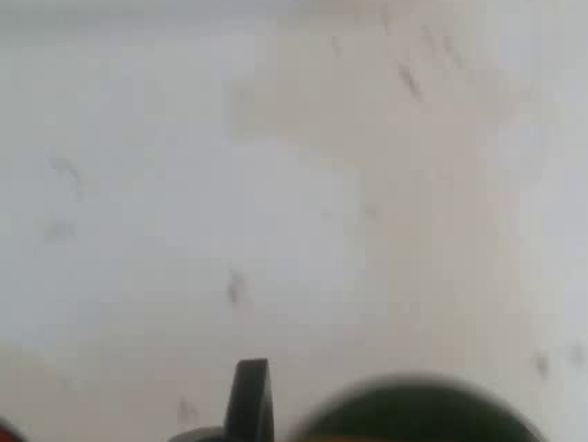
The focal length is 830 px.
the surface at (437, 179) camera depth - 19.0 in
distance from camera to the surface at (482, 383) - 17.5 in
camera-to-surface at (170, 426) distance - 17.7 in
